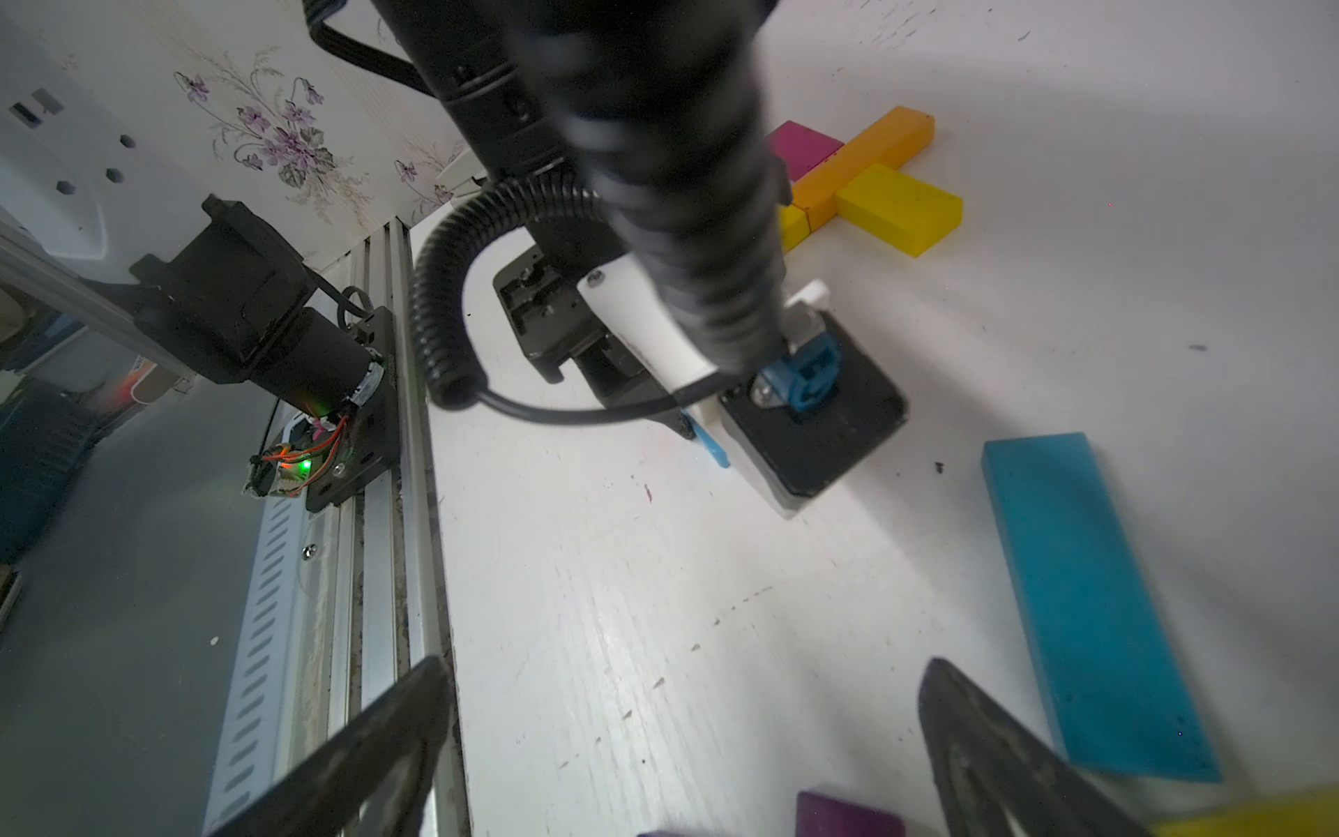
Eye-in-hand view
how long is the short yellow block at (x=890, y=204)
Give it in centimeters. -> 6.1 cm.
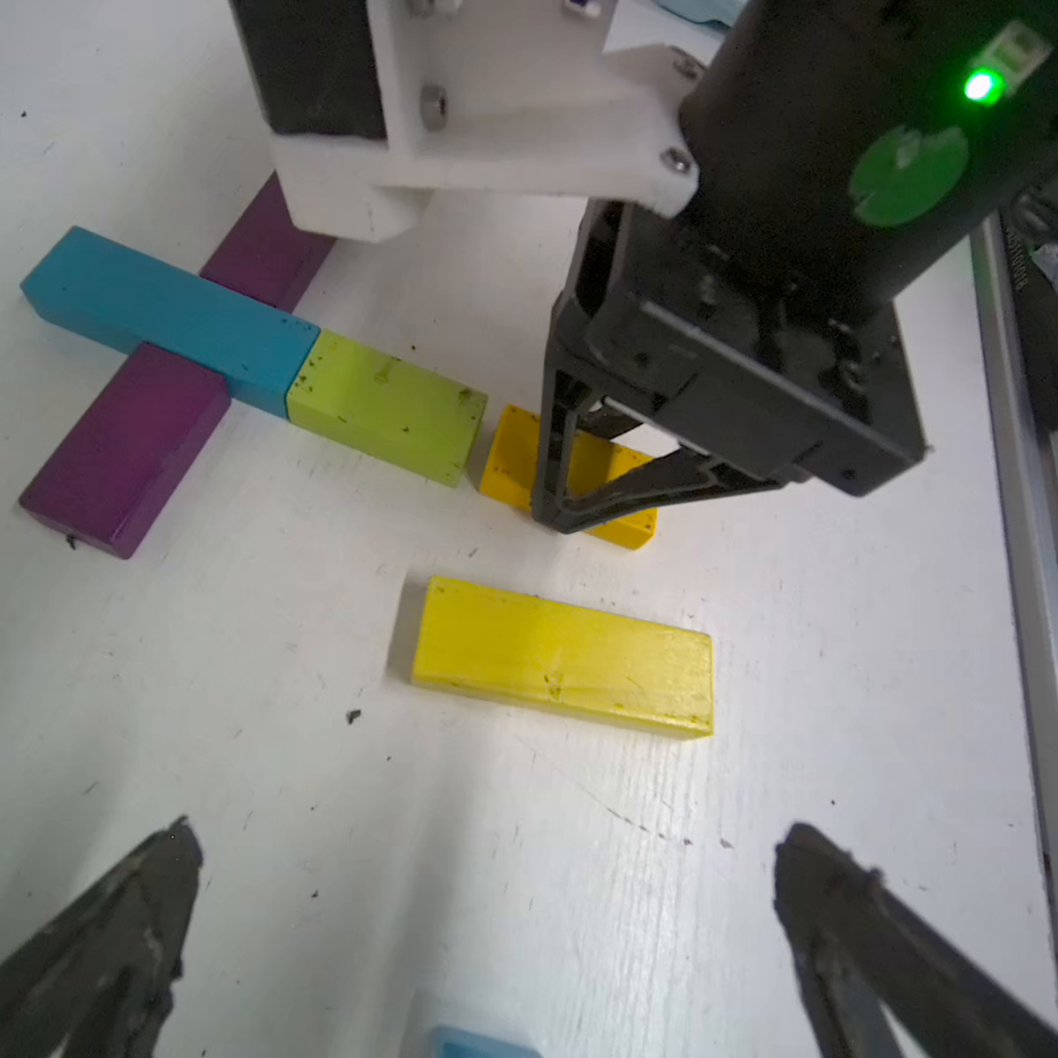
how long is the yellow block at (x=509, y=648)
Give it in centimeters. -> 8.9 cm.
